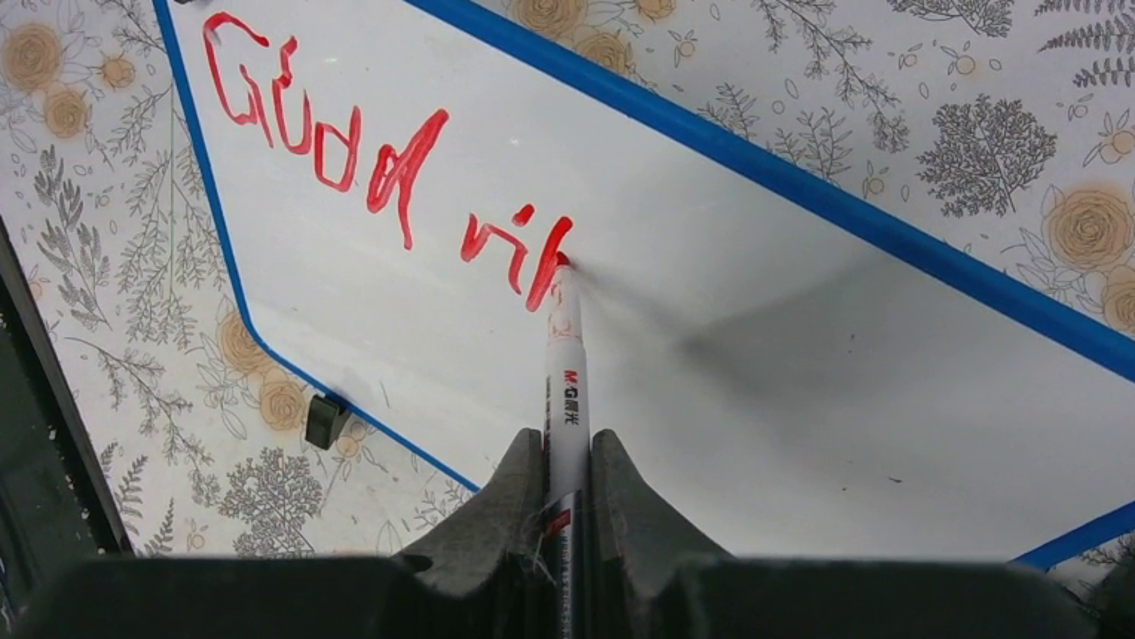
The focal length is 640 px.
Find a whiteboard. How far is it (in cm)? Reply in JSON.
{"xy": [851, 416], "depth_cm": 16.3}
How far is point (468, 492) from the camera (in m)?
0.333
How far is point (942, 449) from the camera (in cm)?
15.6
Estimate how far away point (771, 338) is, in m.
0.160
